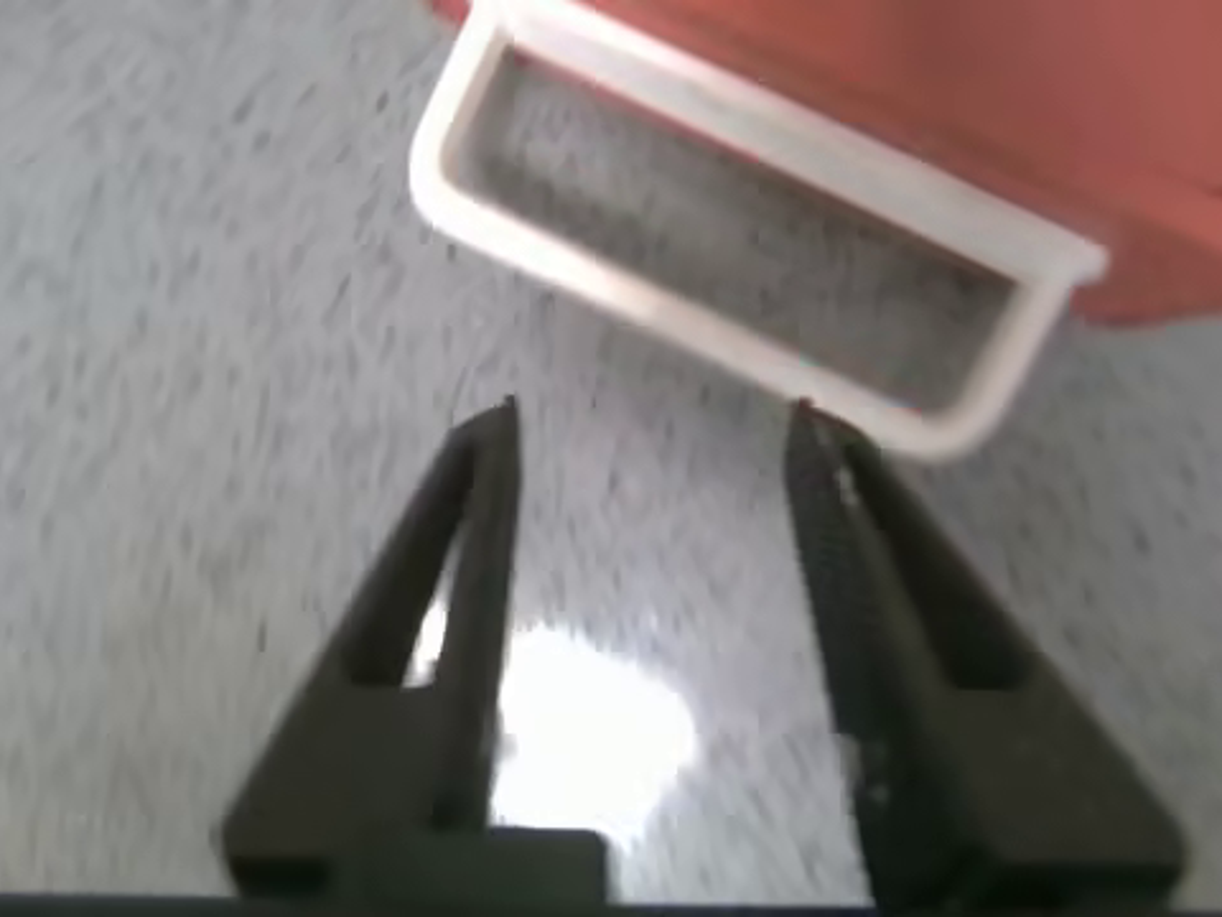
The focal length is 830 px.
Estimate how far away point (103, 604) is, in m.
0.26
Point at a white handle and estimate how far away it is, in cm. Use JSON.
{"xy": [1067, 258], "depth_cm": 16.8}
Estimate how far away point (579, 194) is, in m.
0.23
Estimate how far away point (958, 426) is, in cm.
18.2
